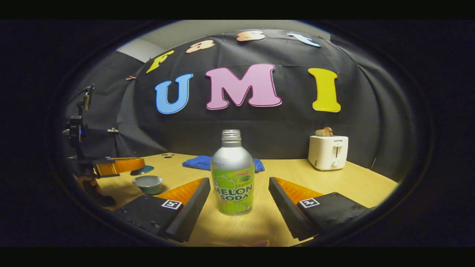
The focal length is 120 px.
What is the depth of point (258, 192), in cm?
27.2
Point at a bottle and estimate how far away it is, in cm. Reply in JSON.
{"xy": [231, 160], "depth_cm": 17.4}
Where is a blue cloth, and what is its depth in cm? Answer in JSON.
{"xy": [200, 162], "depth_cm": 51.1}
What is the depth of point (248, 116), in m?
0.609
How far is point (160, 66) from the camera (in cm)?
63.7
